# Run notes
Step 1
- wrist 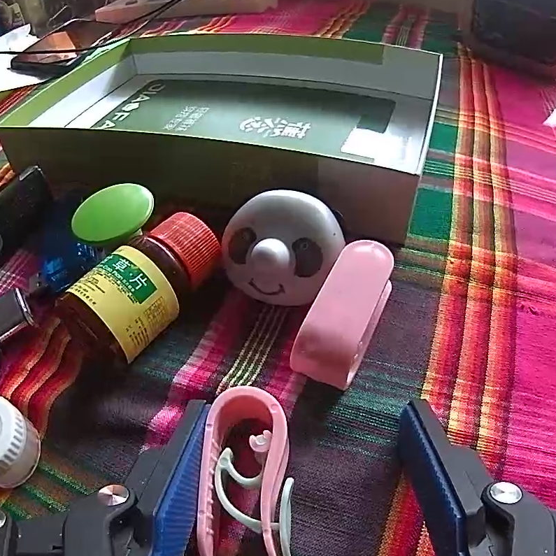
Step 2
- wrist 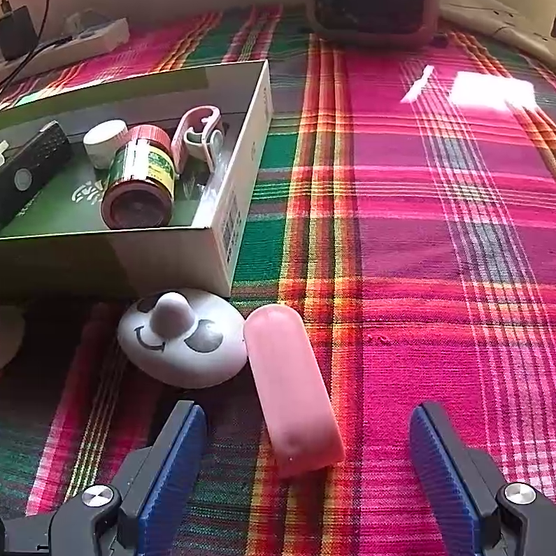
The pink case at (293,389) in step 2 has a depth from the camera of 0.11 metres.
